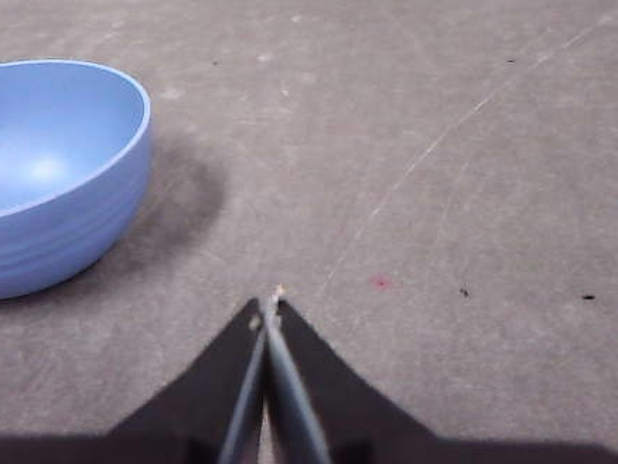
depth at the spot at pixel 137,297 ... 30 cm.
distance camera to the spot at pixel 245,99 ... 45 cm.
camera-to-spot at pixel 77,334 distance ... 28 cm.
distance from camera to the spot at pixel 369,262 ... 31 cm.
